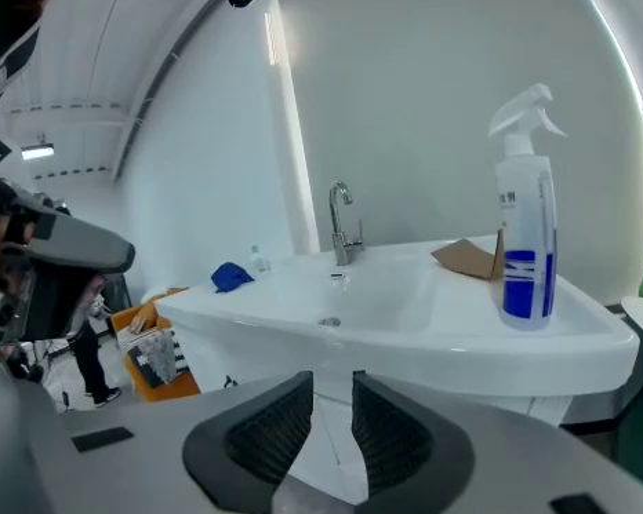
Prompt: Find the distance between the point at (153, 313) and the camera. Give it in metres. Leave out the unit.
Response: 1.55

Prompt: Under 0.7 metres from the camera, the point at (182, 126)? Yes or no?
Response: No.

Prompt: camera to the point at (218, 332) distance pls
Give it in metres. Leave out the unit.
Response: 0.34

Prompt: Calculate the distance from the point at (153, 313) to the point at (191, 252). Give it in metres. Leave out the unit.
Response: 0.78

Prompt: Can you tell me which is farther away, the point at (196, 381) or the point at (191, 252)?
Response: point at (191, 252)

